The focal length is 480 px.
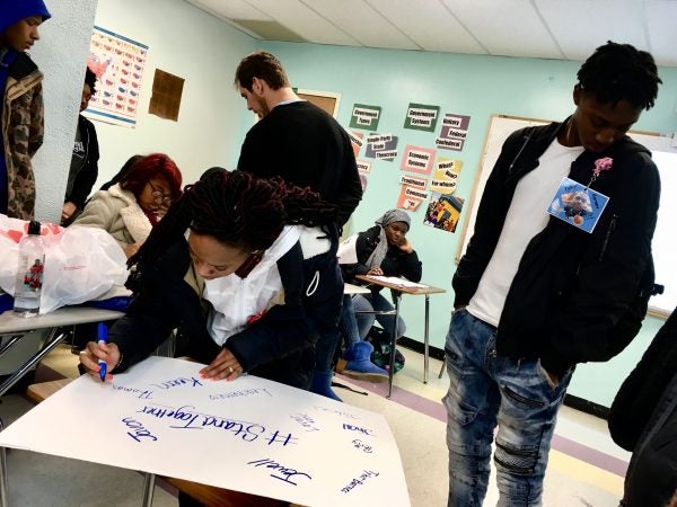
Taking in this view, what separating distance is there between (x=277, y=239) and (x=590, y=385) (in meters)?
3.52

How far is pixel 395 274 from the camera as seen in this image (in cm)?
389

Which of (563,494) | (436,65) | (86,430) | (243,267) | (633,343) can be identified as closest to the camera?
(86,430)

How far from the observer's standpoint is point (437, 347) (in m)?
4.35

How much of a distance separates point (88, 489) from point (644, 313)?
5.76 ft

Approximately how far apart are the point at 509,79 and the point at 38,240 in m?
3.87

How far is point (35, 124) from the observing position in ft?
5.38

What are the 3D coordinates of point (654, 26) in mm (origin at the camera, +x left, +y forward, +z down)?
(-1950, 2988, -1401)

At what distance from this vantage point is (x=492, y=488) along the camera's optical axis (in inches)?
88.5

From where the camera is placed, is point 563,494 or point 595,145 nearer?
point 595,145

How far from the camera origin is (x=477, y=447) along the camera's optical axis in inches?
49.1

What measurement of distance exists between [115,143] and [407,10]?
2.75 meters

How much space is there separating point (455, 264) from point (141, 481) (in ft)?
10.6

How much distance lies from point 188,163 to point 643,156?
4.66 metres

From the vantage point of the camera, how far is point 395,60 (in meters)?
4.60

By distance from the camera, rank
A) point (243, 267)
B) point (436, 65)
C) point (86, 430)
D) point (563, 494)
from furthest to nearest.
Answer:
1. point (436, 65)
2. point (563, 494)
3. point (243, 267)
4. point (86, 430)

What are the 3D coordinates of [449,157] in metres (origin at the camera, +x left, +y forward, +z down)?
(-1.00, 4.35, -0.87)

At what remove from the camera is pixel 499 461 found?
1.14 meters

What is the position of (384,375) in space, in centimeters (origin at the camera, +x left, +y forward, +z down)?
(-30, 318, 80)

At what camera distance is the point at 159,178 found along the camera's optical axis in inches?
90.7

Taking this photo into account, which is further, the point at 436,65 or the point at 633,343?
the point at 436,65

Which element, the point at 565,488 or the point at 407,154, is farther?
the point at 407,154

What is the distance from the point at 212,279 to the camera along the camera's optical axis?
41.9 inches
